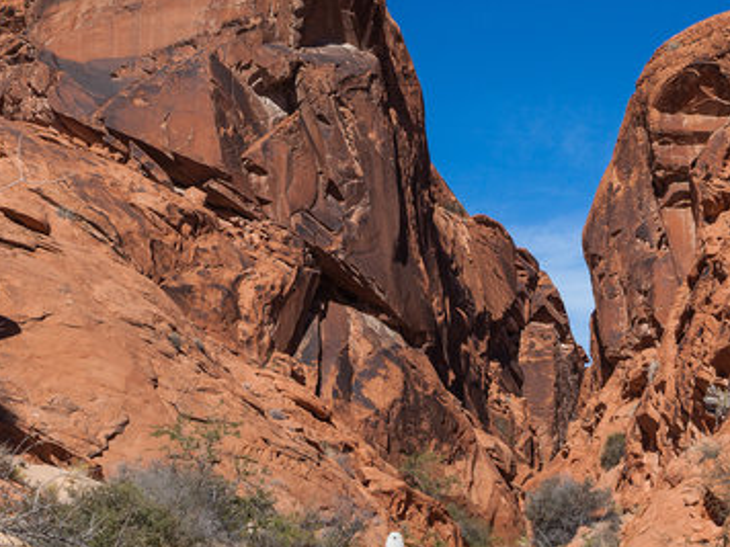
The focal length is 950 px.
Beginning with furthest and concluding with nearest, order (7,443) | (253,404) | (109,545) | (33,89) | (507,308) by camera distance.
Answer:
(507,308) → (33,89) → (253,404) → (7,443) → (109,545)

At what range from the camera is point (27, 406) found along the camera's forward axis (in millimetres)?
21373

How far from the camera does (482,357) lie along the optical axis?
51.7 meters

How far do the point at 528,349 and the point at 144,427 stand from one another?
40.0m

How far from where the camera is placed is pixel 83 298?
2495 centimetres

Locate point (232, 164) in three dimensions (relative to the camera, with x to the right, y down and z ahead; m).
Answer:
(-4.64, -3.86, 33.63)

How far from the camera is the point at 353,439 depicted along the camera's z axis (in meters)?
31.1

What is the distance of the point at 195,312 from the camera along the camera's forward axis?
30675 millimetres

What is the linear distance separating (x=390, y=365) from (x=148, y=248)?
10327 millimetres

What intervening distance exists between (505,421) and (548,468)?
47.6ft

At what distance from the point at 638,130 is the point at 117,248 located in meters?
21.8

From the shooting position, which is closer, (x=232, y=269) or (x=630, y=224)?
(x=232, y=269)

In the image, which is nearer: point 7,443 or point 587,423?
point 7,443

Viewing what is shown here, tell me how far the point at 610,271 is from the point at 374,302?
34.9 ft

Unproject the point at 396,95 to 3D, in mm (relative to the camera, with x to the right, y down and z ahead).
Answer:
(1450, -8026, 42202)

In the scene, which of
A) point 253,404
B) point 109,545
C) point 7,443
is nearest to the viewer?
point 109,545

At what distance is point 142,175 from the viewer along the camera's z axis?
107ft

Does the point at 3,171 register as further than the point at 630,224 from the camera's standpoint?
No

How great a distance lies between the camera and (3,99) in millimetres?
34642

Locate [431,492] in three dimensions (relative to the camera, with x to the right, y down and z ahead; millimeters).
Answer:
(2435, 7873, 34430)

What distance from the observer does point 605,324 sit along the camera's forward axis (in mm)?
40284

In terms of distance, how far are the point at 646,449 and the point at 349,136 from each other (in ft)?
64.8

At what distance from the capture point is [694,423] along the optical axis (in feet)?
62.1
